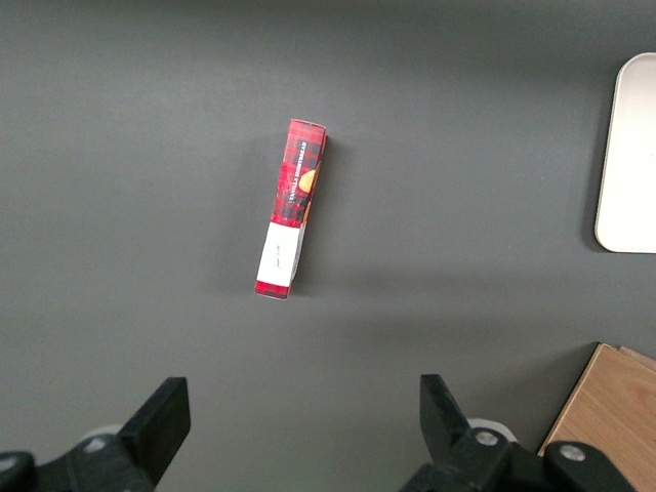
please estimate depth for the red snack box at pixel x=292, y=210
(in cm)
45.5 cm
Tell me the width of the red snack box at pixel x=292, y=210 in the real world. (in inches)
1.7 in
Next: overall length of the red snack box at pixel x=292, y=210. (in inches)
8.8 in
